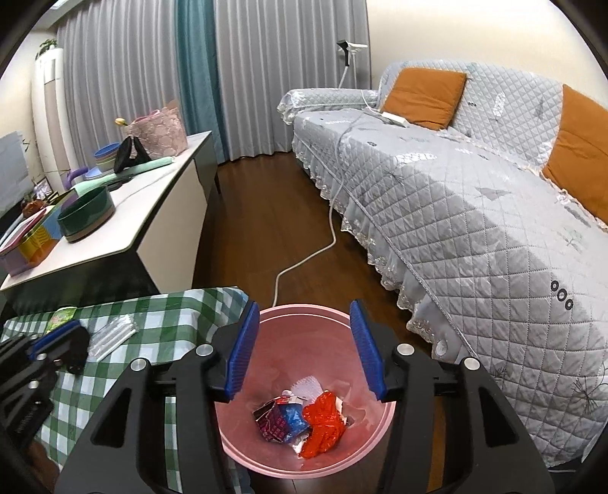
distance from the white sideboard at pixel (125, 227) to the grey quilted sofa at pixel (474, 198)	59.7cm
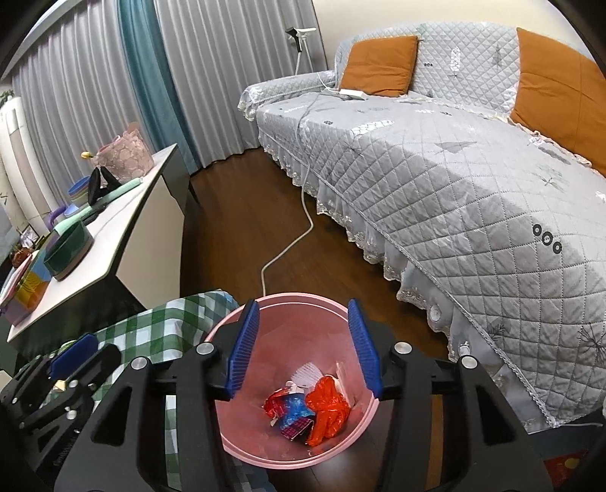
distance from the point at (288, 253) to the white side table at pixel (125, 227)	57.3cm
